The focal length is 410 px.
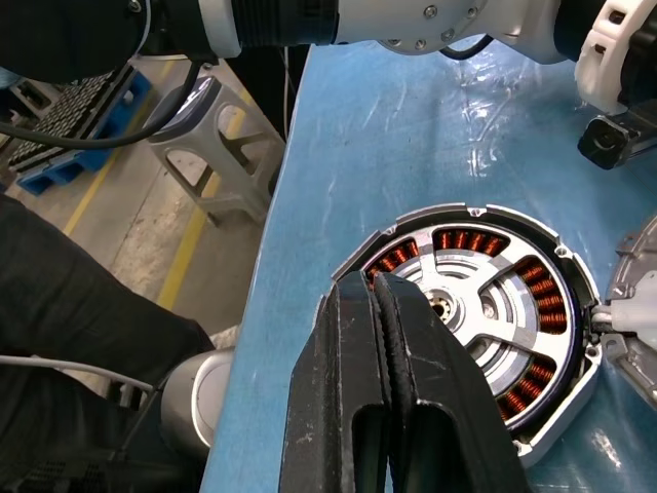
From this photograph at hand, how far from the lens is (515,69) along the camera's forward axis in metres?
0.25

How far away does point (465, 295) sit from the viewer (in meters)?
0.14

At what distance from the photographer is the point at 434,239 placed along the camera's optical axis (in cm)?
16.1

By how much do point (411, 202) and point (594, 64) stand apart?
0.11m

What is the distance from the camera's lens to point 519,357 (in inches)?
4.90

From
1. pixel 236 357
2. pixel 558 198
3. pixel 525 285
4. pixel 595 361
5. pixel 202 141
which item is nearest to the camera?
pixel 595 361

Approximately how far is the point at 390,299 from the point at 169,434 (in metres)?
0.29

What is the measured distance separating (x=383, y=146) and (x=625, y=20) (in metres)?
0.15

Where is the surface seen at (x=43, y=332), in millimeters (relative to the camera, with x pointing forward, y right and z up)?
(591, -407, -122)

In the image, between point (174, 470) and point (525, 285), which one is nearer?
point (525, 285)

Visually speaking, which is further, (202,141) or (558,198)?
(202,141)

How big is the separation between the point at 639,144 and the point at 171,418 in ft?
1.07

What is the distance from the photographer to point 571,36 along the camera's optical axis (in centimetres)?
15.8

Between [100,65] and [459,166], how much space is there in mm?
182

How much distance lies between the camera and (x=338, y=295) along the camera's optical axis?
81mm

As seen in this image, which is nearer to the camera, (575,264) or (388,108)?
(575,264)

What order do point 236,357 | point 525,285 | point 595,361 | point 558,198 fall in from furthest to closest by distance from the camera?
point 236,357 > point 558,198 > point 525,285 > point 595,361

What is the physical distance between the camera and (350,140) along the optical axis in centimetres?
28.7

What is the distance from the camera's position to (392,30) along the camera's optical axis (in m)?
0.18

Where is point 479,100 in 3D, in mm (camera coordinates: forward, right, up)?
(250, 96, 91)

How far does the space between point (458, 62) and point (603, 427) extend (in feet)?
0.79

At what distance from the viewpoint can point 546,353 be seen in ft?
0.39

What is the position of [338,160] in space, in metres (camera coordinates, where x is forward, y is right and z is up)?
(0.280, 0.010, 0.060)
